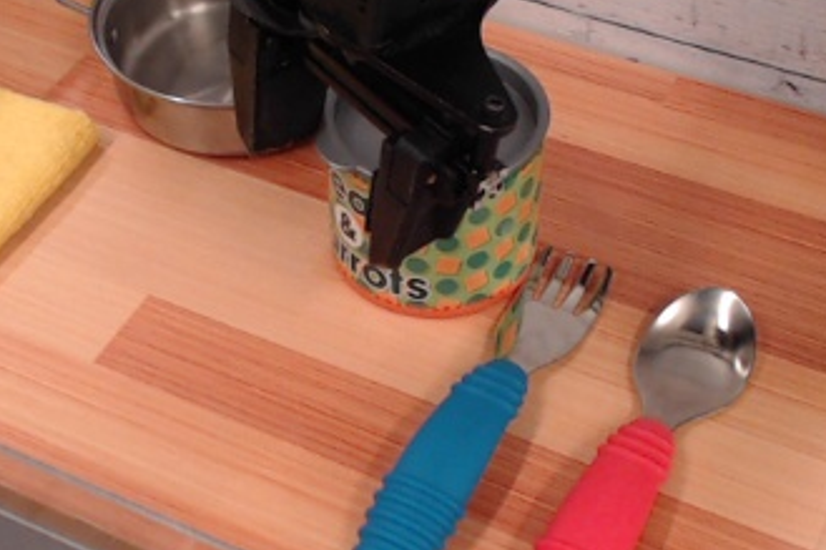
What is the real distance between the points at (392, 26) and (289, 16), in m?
0.048
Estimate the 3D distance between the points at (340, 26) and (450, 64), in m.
0.030
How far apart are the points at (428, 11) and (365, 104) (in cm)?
3.4
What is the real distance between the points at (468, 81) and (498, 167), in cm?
2.3
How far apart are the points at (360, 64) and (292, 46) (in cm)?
2.4
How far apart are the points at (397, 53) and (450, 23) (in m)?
0.019
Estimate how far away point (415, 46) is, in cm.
37.9
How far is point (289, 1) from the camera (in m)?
0.415
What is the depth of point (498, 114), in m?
0.364
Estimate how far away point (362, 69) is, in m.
0.399
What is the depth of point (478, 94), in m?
0.369
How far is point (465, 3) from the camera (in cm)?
38.8
